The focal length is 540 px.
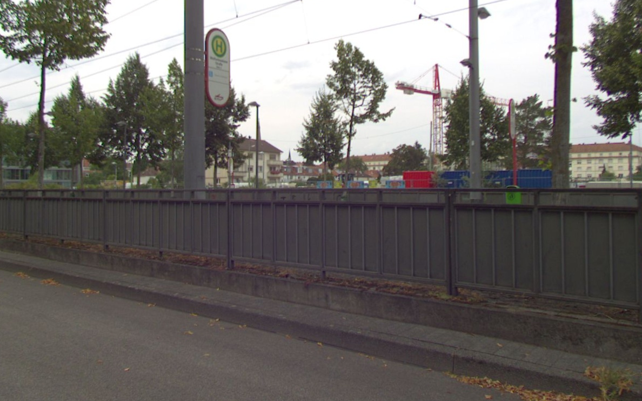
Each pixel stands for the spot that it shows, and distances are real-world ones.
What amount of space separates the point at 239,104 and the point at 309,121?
8.31m

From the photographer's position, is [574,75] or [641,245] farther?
[574,75]

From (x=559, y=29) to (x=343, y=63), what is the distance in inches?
574

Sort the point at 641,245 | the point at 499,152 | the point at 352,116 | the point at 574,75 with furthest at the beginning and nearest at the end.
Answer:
the point at 499,152
the point at 352,116
the point at 574,75
the point at 641,245

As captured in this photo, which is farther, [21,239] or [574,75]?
[21,239]

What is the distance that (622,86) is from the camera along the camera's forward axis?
23084 mm

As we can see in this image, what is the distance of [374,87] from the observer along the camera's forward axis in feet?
62.7

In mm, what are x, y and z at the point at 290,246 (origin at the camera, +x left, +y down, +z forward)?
(349, 494, 6002)

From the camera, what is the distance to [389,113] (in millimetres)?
19905

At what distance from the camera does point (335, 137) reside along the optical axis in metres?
34.0

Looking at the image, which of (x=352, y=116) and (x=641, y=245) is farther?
(x=352, y=116)

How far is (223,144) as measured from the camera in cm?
4028

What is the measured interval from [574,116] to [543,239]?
1.15m

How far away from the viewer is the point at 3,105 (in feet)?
123

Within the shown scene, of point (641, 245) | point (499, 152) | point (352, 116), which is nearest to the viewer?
point (641, 245)

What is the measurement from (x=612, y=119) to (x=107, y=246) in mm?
24873

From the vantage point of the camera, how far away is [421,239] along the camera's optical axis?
512 cm

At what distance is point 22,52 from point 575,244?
32.2ft

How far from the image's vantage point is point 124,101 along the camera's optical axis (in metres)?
45.2

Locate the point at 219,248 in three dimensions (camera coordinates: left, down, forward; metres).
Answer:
(1.29, 0.59, 6.73)

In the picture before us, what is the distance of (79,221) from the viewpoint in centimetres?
871

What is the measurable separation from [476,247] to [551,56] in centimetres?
175

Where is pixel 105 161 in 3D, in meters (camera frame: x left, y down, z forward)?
(22.17, -3.83, 53.42)
